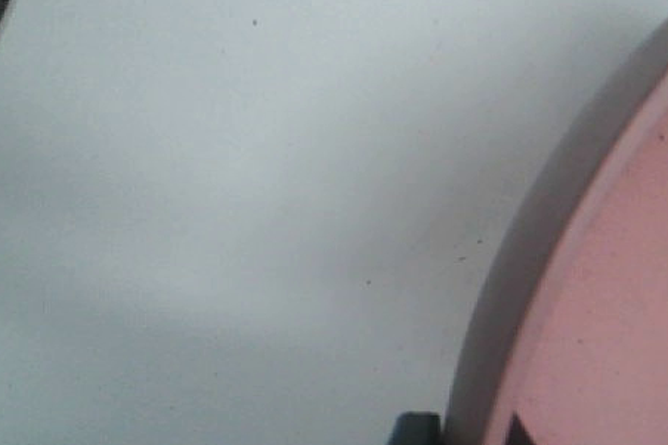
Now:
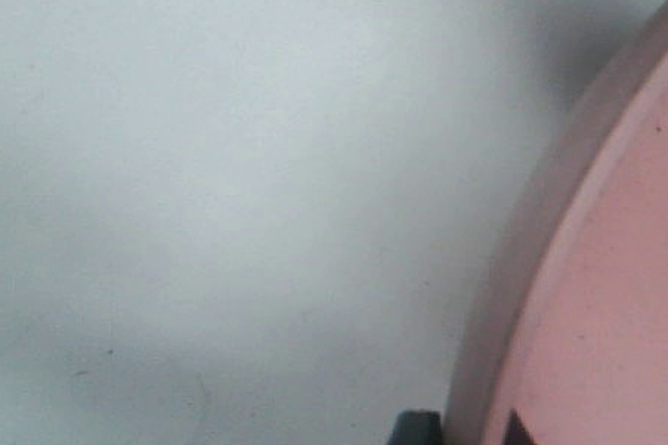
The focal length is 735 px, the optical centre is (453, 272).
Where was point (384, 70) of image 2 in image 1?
out of view
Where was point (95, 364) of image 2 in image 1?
[469, 253]
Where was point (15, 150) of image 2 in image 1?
[431, 87]
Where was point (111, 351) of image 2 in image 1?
[479, 242]
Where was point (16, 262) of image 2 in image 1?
[427, 176]
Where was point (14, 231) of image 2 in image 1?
[427, 151]
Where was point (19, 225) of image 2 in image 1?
[431, 147]
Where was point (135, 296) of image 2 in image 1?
[496, 197]
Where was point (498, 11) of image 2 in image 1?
out of view
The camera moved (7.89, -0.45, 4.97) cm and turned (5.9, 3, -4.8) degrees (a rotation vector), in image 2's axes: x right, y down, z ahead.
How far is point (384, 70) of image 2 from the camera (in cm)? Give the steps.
Match in image 1: out of view, so can't triangulate
Depth ≈ 19.1 cm
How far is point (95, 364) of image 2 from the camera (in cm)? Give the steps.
Match in image 1: (469, 253)
Lens distortion: small
Without the rotation = (469, 253) rotated by (-5.9, -3, 4.8) degrees = (429, 329)
Shift in x = 429 − 95 = 334 px
Pixels from centre = 429 − 453 = -24 px
Depth = (focal length × move right − pixels from centre × move ahead) / shift = (735 × 7.89 − (-24) × 4.97) / 334 = (5799.15 − (-119.28)) / 334 = 5918.43 / 334 = 17.7 cm
